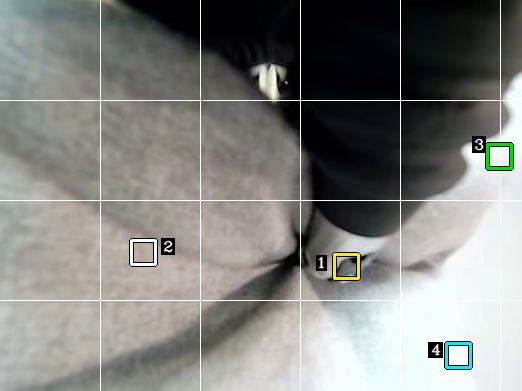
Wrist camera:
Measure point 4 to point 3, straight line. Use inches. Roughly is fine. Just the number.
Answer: 3
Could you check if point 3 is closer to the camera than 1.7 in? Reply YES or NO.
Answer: NO
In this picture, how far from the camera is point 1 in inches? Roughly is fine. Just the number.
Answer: 3
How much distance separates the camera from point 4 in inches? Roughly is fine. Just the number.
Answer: 4
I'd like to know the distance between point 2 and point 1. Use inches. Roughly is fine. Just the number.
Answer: 2
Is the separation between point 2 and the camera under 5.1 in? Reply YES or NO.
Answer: YES
